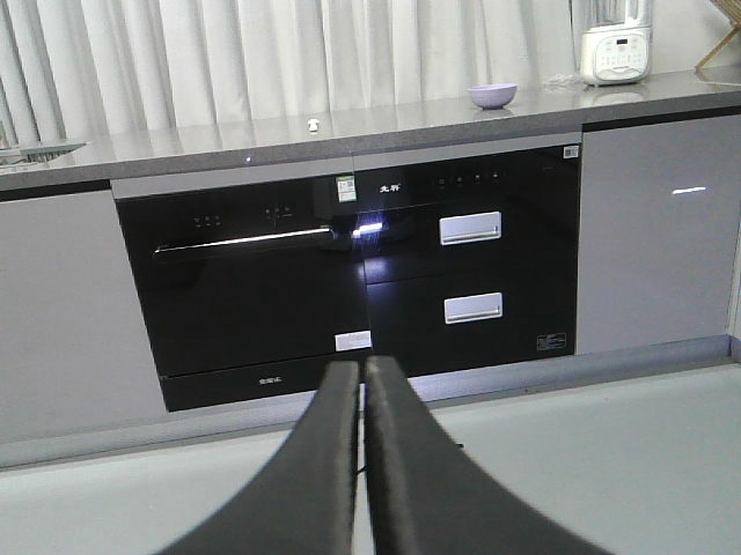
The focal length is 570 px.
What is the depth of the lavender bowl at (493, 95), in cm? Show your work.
Physical size ~ 11.4 cm
Edge pixels: (471, 95), (514, 95)
Size in the image = 514 - 471 = 43 px
Depth = focal length * physical size / size in the image = 570 * 11.4 / 43 = 151.1 cm
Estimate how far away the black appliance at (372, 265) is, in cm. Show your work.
Physical size ~ 116.2 cm
Edge pixels: (141, 298), (577, 236)
Size in the image = sqrt((577 - 141)**2 + (298 - 236)**2) = 440 px
Depth = focal length * physical size / size in the image = 570 * 116.2 / 440 = 150.5 cm
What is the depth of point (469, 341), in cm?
164.2
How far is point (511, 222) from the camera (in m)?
1.527
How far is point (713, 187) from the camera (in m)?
1.543
